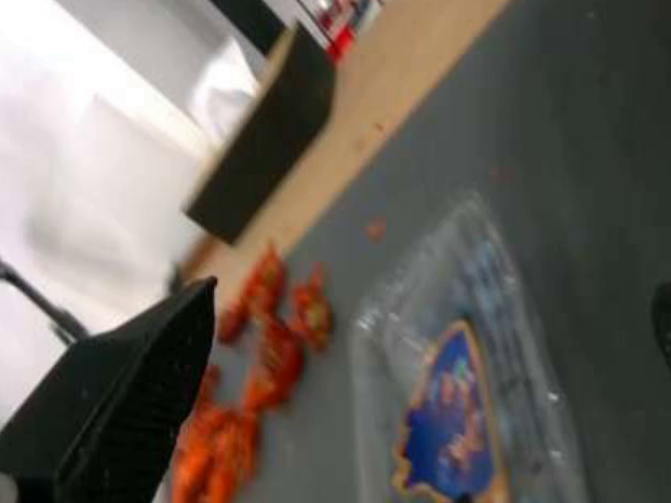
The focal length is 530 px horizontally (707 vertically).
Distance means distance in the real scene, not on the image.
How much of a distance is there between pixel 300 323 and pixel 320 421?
6.3 centimetres

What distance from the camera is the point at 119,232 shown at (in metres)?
0.926

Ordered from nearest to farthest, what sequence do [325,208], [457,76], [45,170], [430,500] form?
[430,500] < [457,76] < [325,208] < [45,170]

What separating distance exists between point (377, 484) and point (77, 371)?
238 mm

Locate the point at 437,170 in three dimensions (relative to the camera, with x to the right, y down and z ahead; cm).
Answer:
(7.6, -4.5, 39.0)

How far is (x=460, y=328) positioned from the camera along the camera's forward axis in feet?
0.972

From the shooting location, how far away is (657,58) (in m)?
0.255

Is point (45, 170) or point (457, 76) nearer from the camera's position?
point (457, 76)

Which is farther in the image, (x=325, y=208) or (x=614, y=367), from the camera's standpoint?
(x=325, y=208)

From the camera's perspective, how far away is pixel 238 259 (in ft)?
2.332

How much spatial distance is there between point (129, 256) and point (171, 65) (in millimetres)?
288

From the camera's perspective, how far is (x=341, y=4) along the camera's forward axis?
109.6 cm

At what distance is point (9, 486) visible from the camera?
7.2cm

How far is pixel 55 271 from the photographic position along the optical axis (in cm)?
99.8

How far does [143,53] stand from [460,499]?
702 millimetres

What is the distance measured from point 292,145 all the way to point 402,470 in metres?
0.421

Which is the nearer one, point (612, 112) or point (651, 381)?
point (651, 381)

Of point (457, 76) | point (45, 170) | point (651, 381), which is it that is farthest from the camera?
point (45, 170)

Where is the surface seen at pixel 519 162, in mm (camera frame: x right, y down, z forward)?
(113, -41, 314)

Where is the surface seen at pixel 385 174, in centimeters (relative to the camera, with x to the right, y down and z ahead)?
(4.4, -5.0, 45.5)

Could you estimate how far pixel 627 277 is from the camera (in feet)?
0.722

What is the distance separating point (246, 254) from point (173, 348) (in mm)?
591

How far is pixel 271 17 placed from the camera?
858 mm
